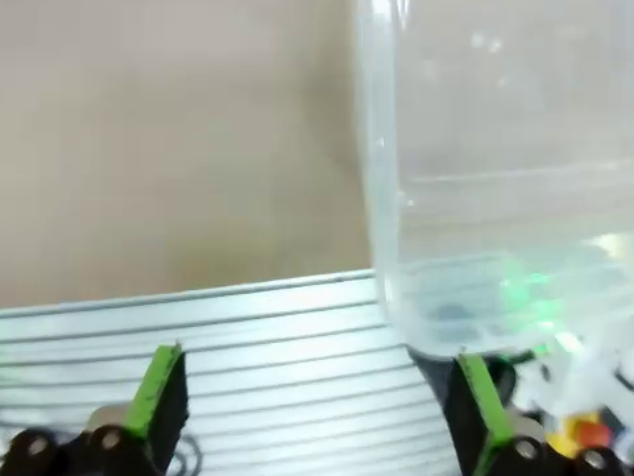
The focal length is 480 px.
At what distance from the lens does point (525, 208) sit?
29.6cm

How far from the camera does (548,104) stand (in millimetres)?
271

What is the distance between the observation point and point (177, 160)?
24.5cm

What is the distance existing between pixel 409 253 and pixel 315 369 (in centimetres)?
24.7

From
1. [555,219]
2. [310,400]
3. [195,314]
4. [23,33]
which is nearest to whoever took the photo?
[23,33]

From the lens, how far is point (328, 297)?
0.463 metres

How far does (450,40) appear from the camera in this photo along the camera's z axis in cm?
24.6

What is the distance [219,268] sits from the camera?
0.894ft

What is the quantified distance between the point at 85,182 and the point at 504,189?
25.0 centimetres

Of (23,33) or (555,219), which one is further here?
(555,219)

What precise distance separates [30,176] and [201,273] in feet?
0.374

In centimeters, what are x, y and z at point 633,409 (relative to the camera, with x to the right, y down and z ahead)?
(28.3, 14.9, 33.9)

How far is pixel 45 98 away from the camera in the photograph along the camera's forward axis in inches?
8.55

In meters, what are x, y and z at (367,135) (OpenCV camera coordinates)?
(0.027, -0.055, 0.253)

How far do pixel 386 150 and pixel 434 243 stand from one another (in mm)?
71

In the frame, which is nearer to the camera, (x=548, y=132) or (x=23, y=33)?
(x=23, y=33)

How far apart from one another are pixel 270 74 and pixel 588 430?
0.558m

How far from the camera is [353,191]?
27.0cm

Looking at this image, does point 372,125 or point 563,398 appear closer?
point 372,125

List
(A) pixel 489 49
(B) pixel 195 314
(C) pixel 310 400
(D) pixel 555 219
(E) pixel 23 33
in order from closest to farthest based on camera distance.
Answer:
(E) pixel 23 33
(A) pixel 489 49
(D) pixel 555 219
(B) pixel 195 314
(C) pixel 310 400

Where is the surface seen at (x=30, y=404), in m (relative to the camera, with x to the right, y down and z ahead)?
(-0.317, 0.185, 0.443)

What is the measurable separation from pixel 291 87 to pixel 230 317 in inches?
10.61

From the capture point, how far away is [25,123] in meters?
0.219
